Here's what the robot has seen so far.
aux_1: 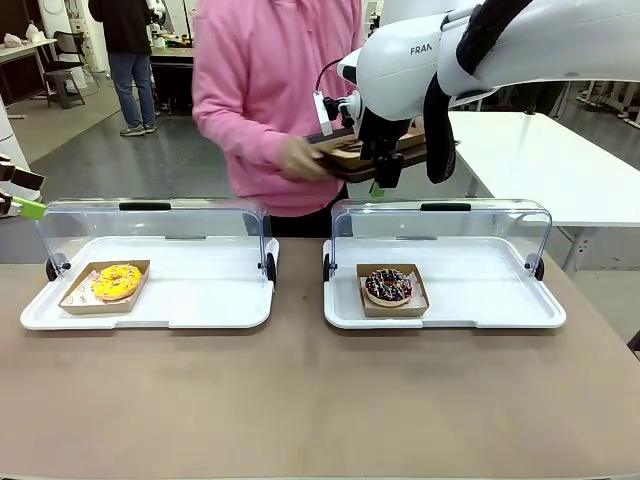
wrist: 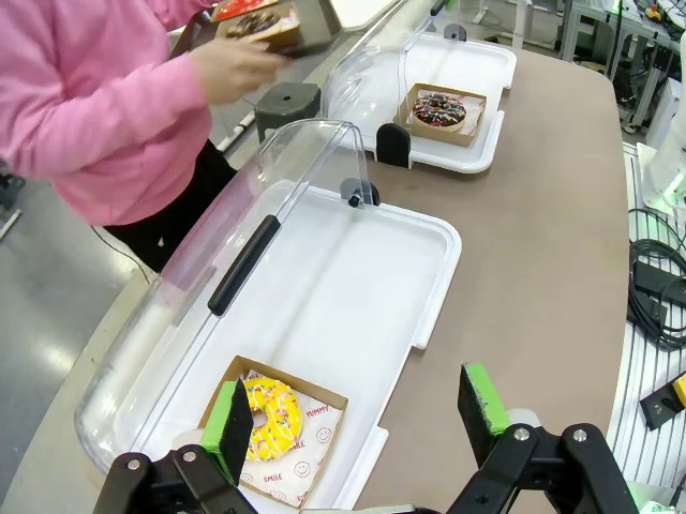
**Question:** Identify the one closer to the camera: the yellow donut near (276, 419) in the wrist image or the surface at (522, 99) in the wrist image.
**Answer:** I'd say the yellow donut near (276, 419) in the wrist image.

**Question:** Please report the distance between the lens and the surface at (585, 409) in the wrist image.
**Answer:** Roughly 14.5 in.

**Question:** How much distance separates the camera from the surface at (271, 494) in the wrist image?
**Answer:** Somewhere near 13.9 in.

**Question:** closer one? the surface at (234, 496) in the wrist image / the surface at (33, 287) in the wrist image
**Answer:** It looks like the surface at (234, 496) in the wrist image is nearer.

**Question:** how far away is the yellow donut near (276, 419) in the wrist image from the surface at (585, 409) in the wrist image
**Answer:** roughly 14.0 in

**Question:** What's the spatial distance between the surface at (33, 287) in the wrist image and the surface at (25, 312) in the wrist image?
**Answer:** My estimate is 6.5 in.

